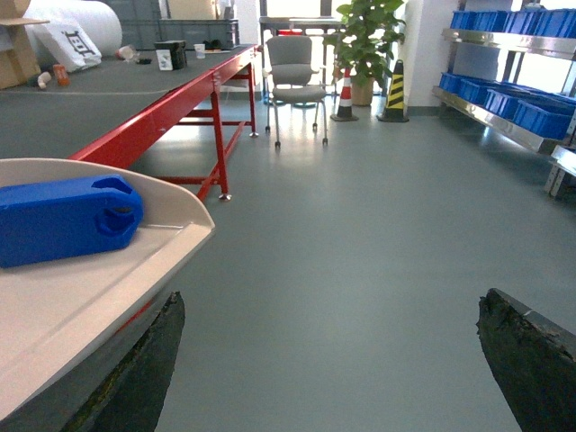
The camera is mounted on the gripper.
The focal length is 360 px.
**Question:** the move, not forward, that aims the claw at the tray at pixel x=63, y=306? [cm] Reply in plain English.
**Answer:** Along its own axes, the gripper should go toward the tray at pixel x=63, y=306 by 15cm to the left and 8cm down.

